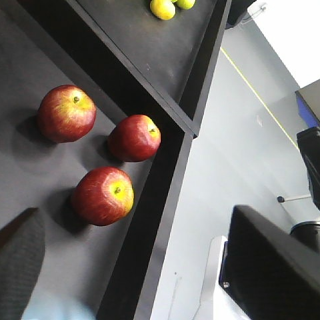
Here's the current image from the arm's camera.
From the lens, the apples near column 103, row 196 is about 41.2 cm away.
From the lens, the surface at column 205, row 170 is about 230.2 cm away.
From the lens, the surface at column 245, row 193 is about 262.4 cm away.
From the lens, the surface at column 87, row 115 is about 44.6 cm away.
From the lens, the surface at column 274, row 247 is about 9.2 cm away.
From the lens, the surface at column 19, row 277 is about 9.5 cm away.
